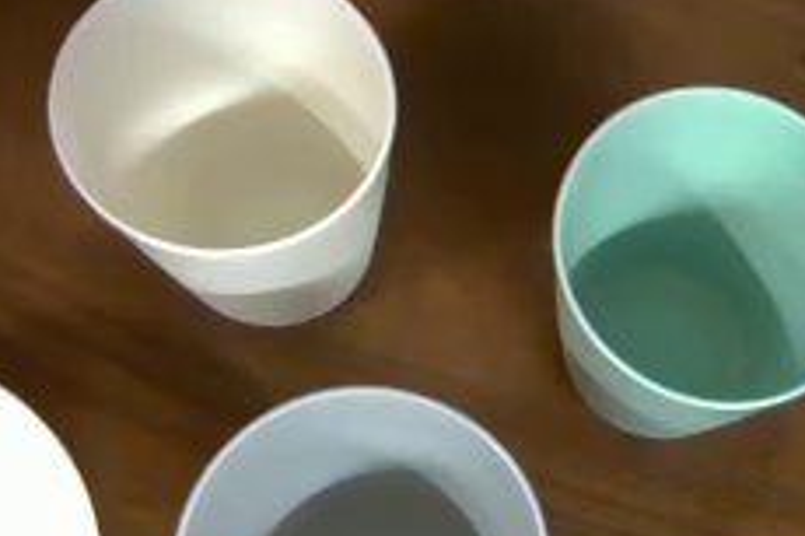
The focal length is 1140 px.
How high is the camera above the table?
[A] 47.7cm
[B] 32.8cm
B
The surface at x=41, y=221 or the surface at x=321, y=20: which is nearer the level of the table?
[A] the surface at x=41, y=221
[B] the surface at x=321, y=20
A
